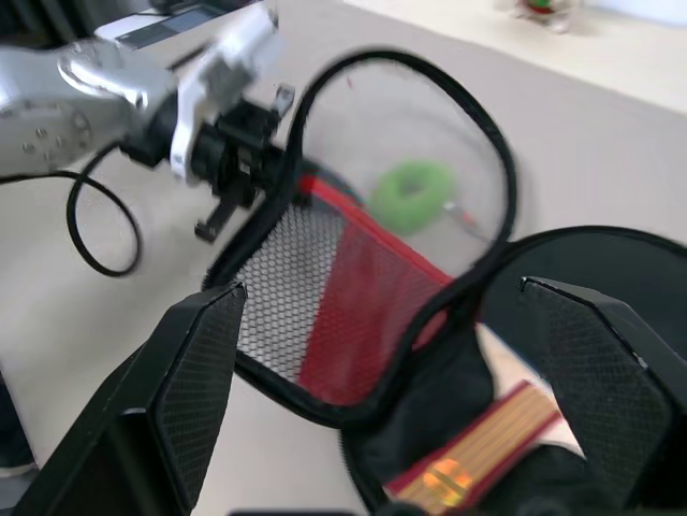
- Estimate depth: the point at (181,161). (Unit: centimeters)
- 25.6 centimeters.
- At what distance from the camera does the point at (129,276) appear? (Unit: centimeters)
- 30.9 centimeters.
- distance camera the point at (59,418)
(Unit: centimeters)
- 25.5 centimeters.
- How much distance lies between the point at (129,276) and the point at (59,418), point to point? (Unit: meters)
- 0.101 meters.
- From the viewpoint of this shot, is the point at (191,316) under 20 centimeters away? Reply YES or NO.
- YES.
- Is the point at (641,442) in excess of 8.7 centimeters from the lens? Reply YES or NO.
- NO.
